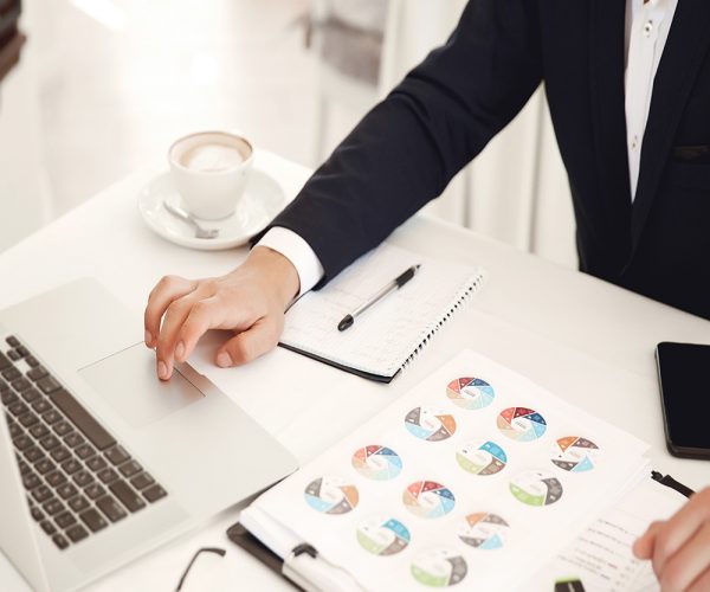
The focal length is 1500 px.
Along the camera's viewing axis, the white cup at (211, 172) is 1.50 metres out.
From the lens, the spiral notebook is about 1.40 metres away.
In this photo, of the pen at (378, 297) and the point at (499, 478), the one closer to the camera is the point at (499, 478).
